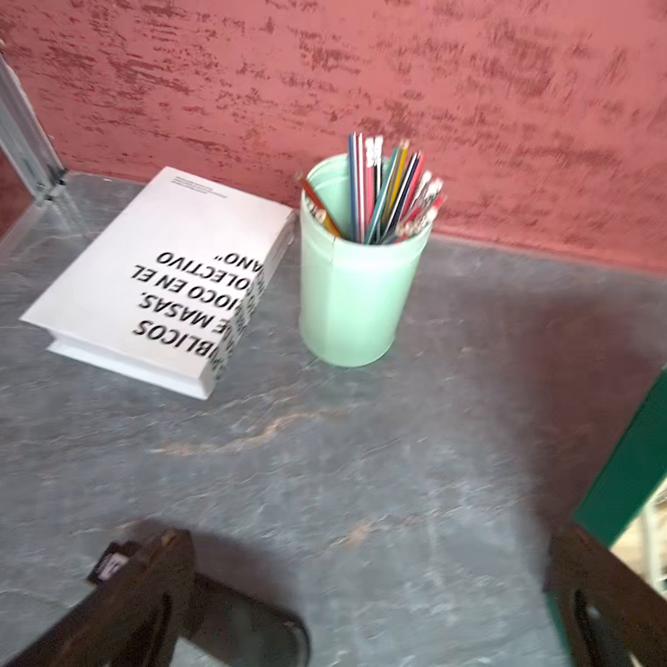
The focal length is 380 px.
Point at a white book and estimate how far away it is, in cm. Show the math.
Pixel: (165, 277)
Edges: (108, 369), (208, 180)
Span in pixels = √((208 - 108)² + (369 - 180)²) = 214 px
Physical span ≈ 22.0 cm
Depth = focal length · physical span / span in pixels = 380 · 22.0 / 214 = 39.1 cm
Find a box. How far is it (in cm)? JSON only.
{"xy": [649, 439], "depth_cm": 19.1}
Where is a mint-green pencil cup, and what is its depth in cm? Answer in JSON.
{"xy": [355, 288], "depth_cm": 29.1}
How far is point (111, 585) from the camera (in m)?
0.073
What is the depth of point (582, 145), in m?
0.435
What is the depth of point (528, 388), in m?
0.406
